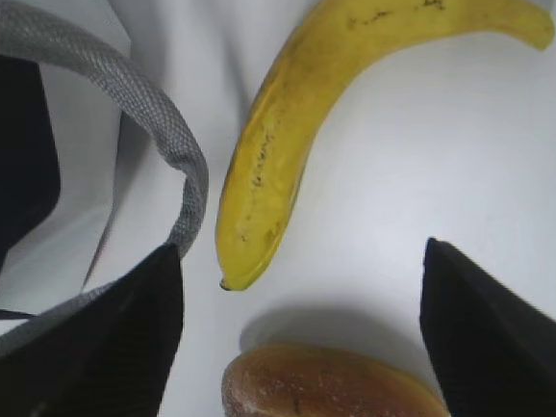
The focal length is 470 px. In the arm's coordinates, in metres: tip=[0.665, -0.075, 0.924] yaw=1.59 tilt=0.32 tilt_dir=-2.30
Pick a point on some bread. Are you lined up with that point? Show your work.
Bread: at (333, 388)
Spot straight below the gripper: (355, 176)
Gap right in the image ≈ -0.005 m
Gap up in the image ≈ -0.095 m
Image right, in the arm's axes = (cos(yaw), sin(yaw)) = (cos(1.59), sin(1.59)) = (-0.019, 1.000)
Image up, in the arm's axes = (-sin(yaw), cos(yaw)) = (-1.000, -0.019)
Move = gap right × image right + gap up × image up = -0.005 × (-0.019, 1.000) + (-0.095) × (-1.000, -0.019) = (0.095, -0.003) m
New position = tip + move = (0.665, -0.075) + (0.095, -0.003) = (0.760, -0.078) m
Length of the move = √(0.095² + (-0.003)²) = 0.095 m
Lined up (within 0.02 m)? 0.095 ≥ 0.02, so no
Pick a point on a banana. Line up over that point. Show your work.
Banana: at (313, 110)
Spot straight below the gripper: (355, 176)
Gap right in the image ≈ -0.016 m
Gap up in the image ≈ 0.035 m
Image right, in the arm's axes = (cos(yaw), sin(yaw)) = (cos(1.59), sin(1.59)) = (-0.019, 1.000)
Image up, in the arm's axes = (-sin(yaw), cos(yaw)) = (-1.000, -0.019)
Move = gap right × image right + gap up × image up = -0.016 × (-0.019, 1.000) + 0.035 × (-1.000, -0.019) = (-0.035, -0.017) m
New position = tip + move = (0.665, -0.075) + (-0.035, -0.017) = (0.630, -0.092) m
Length of the move = √((-0.035)² + (-0.017)²) = 0.039 m
Already lined up (within 0.02 m)? 0.039 ≥ 0.02, so no
